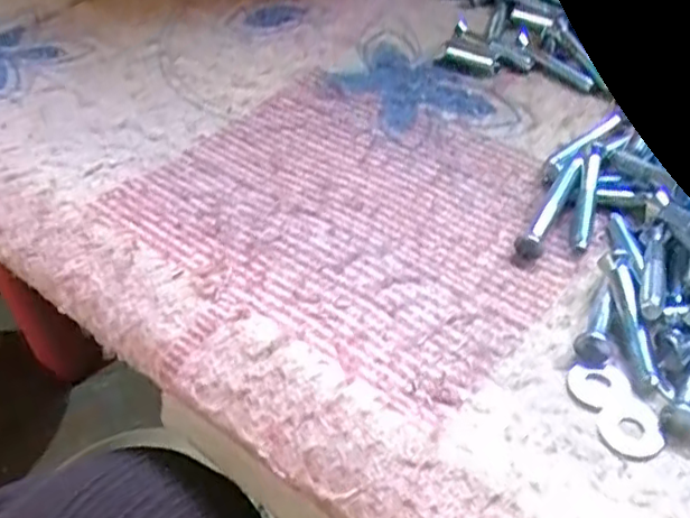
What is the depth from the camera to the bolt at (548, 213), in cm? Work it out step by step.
Opposite edges: (578, 154), (525, 258)
Actual span across the line of sight ≈ 5.2 cm
Apparent span = sqrt((578 - 525)^2 + (258 - 154)^2) = 117 px
Focal length ≈ 720 px
Distance from the camera = focal length * actual span / apparent span = 720 * 5.2 / 117 = 32.0 cm
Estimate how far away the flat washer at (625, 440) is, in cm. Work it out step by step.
Opposite edges: (597, 430), (660, 430)
Actual span across the line of sight ≈ 2.2 cm
Apparent span = 660 - 597 = 63 px
Distance from the camera = focal length * actual span / apparent span = 720 * 2.2 / 63 = 25.1 cm
